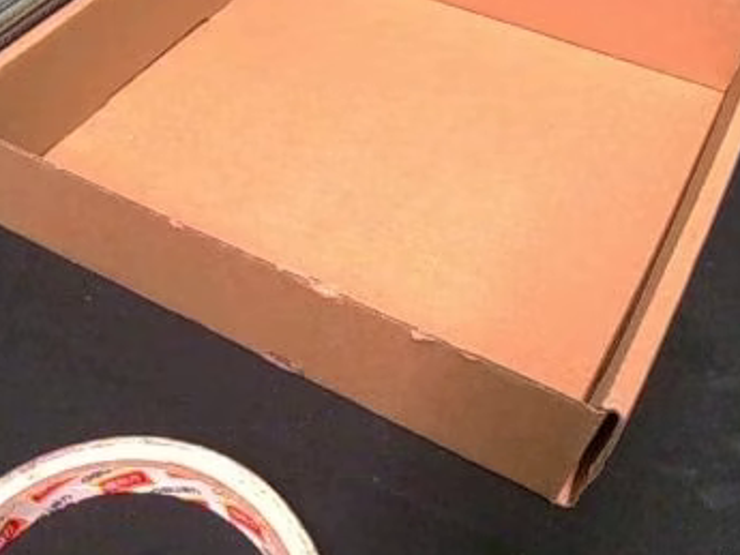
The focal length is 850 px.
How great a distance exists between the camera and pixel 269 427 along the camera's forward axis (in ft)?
0.699

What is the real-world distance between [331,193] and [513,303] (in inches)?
2.69

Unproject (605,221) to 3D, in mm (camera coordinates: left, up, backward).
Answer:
(-73, 17, -277)

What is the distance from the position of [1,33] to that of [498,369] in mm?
182

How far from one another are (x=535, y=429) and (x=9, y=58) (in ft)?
0.604

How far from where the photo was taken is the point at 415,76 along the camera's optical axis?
1.059 feet

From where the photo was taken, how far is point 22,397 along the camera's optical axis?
21.2 centimetres

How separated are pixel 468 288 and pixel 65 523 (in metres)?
0.130

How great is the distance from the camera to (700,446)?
0.222 metres

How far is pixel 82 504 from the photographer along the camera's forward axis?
0.635 ft

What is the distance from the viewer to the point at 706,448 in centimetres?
22.1

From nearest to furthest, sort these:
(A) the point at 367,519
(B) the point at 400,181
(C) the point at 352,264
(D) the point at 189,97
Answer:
(A) the point at 367,519, (C) the point at 352,264, (B) the point at 400,181, (D) the point at 189,97

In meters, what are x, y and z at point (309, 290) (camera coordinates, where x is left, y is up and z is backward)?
(0.014, -0.003, -0.199)

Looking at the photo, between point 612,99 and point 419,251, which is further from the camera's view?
point 612,99

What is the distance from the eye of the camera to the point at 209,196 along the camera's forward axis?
26.9 centimetres

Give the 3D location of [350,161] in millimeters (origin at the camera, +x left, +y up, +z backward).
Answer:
(7, 38, -286)

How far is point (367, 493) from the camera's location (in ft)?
0.665

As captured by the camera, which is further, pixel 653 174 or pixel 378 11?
pixel 378 11

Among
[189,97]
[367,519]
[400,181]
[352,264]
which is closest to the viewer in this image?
[367,519]

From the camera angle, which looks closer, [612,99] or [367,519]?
[367,519]

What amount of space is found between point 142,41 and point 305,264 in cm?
11.6

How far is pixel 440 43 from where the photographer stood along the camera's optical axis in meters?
0.339

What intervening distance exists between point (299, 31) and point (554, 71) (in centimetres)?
9.9
